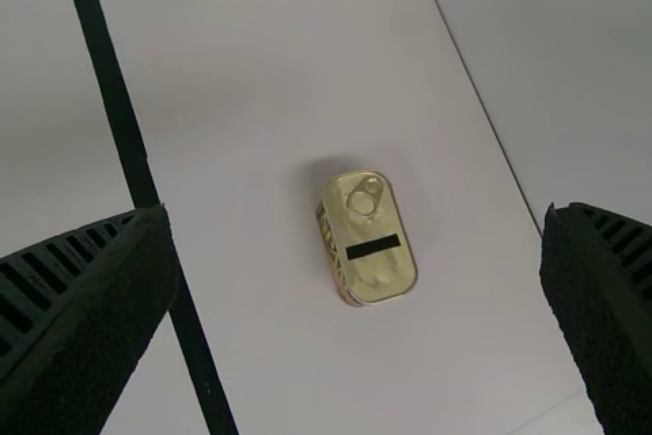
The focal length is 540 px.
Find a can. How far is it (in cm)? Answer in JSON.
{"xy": [374, 268], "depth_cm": 40.0}
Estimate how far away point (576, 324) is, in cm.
9.7
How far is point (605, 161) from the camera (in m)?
0.410
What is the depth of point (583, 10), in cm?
38.6
